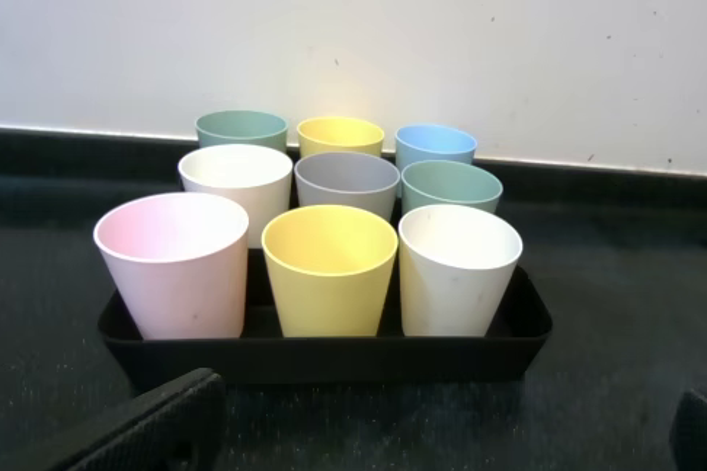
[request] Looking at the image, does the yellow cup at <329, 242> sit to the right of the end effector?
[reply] no
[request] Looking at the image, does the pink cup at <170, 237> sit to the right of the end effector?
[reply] no
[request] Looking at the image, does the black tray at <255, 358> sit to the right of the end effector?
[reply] no
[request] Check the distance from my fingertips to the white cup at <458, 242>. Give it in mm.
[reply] 221 millimetres
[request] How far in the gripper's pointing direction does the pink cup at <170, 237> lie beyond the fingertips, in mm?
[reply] 172 millimetres
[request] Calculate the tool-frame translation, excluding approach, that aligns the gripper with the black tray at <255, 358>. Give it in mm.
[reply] 103 millimetres left; 89 millimetres down
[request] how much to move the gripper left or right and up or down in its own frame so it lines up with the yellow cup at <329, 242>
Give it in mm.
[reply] 73 millimetres left; 47 millimetres down
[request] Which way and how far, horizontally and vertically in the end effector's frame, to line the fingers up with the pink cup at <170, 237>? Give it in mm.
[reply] 161 millimetres left; 35 millimetres down
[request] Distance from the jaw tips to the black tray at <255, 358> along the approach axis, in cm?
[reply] 13.2 centimetres
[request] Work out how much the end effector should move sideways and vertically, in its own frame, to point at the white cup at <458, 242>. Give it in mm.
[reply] 8 millimetres right; 53 millimetres down
